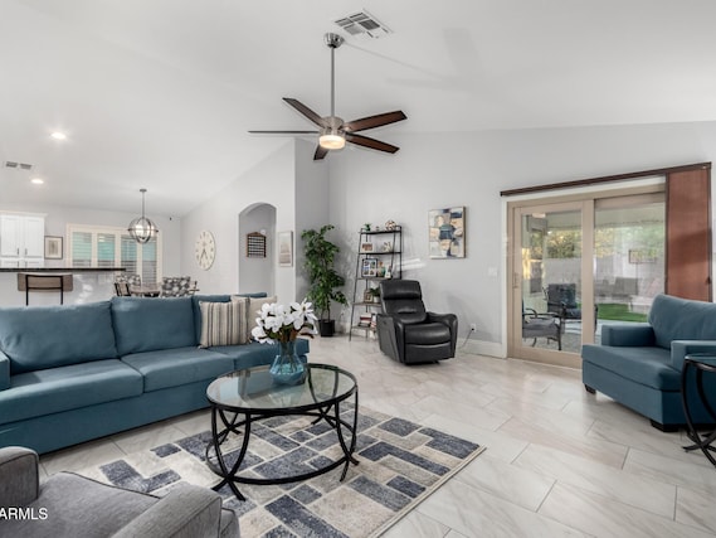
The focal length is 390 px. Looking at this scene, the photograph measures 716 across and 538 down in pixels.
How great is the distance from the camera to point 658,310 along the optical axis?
3524 millimetres

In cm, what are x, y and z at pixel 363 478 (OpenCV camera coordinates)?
(3, 117, 219)

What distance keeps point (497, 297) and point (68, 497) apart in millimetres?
4769

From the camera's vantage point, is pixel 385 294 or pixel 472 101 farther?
pixel 385 294

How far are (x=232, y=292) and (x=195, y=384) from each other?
527 centimetres

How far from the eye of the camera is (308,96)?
478 cm

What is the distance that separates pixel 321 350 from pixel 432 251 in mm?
2160

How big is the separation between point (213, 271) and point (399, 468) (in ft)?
24.0

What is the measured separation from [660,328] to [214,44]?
4.96m

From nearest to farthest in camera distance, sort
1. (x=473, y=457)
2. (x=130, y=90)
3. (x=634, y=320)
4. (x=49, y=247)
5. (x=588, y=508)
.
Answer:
1. (x=588, y=508)
2. (x=473, y=457)
3. (x=634, y=320)
4. (x=130, y=90)
5. (x=49, y=247)

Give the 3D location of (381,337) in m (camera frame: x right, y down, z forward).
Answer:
(0.31, 0.89, 5.08)

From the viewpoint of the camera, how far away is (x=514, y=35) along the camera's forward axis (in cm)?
292

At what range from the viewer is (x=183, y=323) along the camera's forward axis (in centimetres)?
354

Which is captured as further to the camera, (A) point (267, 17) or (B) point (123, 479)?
(A) point (267, 17)

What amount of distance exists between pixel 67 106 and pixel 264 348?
4.38 meters

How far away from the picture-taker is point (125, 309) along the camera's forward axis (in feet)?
10.9

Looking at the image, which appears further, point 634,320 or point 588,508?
point 634,320

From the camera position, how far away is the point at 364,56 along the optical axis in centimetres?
361

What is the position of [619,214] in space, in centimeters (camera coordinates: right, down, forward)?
(289, -60, 426)

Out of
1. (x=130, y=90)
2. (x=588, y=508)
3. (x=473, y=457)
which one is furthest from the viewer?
(x=130, y=90)

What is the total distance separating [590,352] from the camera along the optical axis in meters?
3.48

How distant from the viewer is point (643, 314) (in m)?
4.16

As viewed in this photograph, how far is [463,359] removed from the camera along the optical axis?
4.98 metres
